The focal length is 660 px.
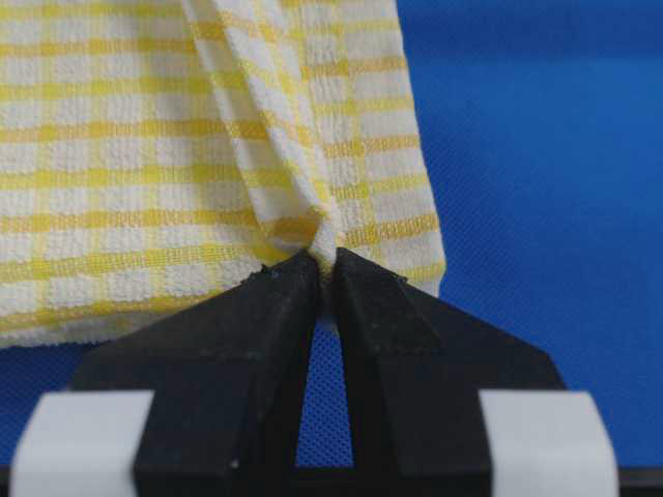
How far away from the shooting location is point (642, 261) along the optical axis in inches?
7.55

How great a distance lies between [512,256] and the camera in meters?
0.188

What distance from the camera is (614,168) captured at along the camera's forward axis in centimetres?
20.1

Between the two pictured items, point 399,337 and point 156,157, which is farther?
point 156,157

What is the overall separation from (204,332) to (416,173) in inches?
3.68

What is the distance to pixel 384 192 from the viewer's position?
176 millimetres

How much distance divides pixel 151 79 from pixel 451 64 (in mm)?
92

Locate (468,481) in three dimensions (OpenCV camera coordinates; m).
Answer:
(0.018, 0.028, 0.077)

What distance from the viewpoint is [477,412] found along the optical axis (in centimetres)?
8.6

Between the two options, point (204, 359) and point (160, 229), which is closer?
point (204, 359)

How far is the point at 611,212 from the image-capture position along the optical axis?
0.643 ft

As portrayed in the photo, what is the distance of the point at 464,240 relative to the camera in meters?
0.188

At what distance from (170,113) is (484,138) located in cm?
9.3

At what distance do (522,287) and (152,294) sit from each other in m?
0.101

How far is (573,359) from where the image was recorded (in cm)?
18.0

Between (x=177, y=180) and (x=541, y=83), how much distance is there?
0.119m

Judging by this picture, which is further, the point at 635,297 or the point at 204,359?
the point at 635,297

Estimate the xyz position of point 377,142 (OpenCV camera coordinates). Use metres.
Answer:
(0.016, -0.028, 0.181)

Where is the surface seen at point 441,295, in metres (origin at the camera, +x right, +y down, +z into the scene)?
(0.034, 0.014, 0.182)

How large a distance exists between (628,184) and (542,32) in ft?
0.191

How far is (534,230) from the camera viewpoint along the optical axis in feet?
0.628
